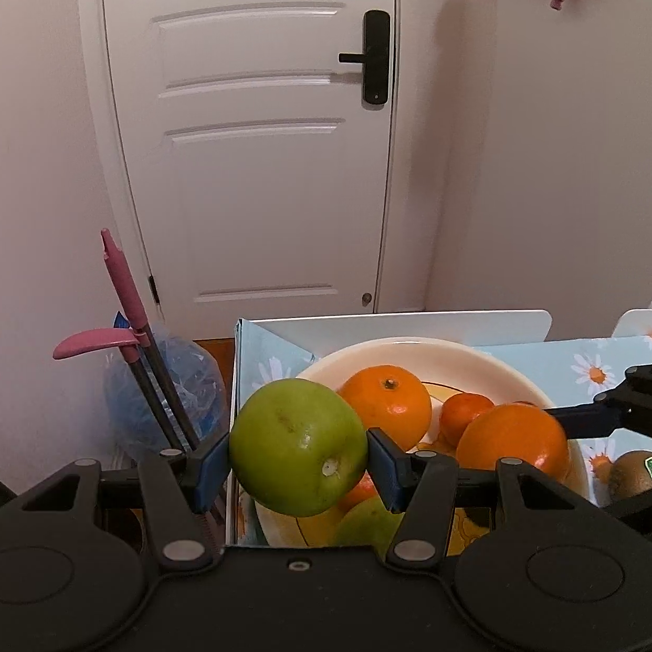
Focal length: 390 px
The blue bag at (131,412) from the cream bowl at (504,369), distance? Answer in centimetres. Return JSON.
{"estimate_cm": 74.2}
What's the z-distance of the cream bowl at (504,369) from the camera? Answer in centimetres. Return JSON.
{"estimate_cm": 24.9}
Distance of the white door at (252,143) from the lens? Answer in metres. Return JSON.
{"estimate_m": 0.963}
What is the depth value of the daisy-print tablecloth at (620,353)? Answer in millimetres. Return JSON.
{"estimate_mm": 301}
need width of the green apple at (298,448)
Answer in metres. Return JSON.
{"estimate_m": 0.048}
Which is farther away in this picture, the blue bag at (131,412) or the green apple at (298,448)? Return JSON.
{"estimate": "blue bag"}
